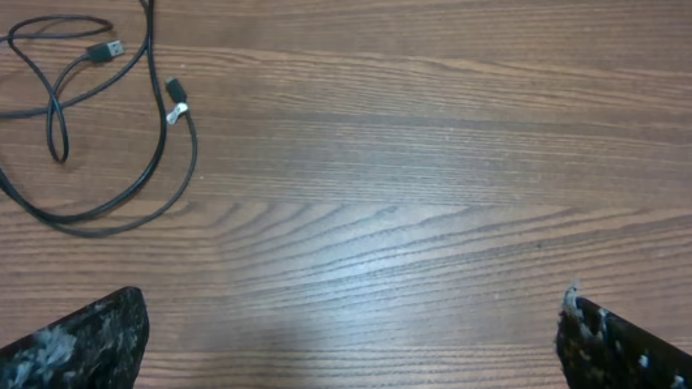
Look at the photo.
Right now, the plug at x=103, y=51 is 41.3 cm from the gripper tips.
